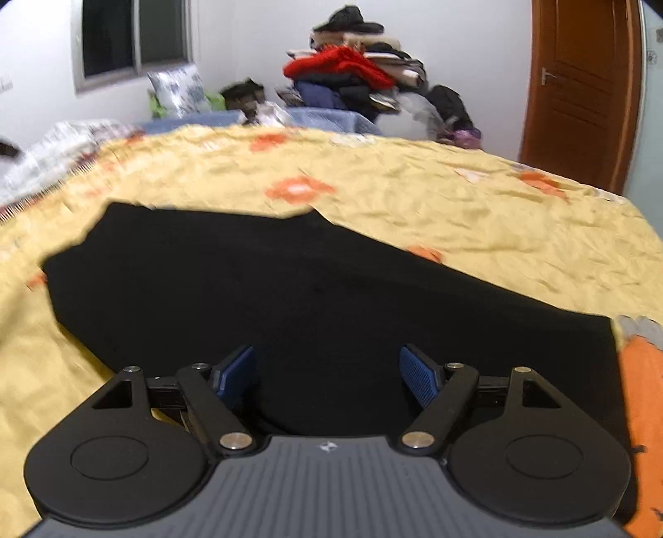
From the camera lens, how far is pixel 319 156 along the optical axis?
0.49 meters

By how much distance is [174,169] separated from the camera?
1.614 ft

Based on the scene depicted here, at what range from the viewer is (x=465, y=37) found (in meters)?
1.54

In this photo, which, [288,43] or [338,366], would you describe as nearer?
[338,366]

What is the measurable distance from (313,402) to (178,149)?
69.2cm

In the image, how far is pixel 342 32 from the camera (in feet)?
5.06

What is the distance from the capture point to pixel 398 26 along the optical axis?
5.494 ft

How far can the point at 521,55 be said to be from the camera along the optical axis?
4.680ft

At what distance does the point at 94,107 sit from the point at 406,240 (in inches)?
93.68

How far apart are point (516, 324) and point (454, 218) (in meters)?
0.17

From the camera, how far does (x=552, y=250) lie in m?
0.26

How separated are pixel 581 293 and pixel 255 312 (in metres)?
0.26

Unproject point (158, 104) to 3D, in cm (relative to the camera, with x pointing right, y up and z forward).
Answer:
(-127.0, 129.0, 176.1)

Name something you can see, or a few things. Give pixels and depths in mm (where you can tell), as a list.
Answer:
- pants [311, 290]
- patterned pillow [177, 91]: 1736 mm
- window [132, 39]
- brown wooden door [579, 91]

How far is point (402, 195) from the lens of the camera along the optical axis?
0.35 metres

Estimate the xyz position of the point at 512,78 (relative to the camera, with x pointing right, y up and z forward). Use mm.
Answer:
(1288, 1428, 1562)

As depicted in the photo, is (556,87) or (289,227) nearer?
(289,227)

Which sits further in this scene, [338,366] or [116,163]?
[116,163]
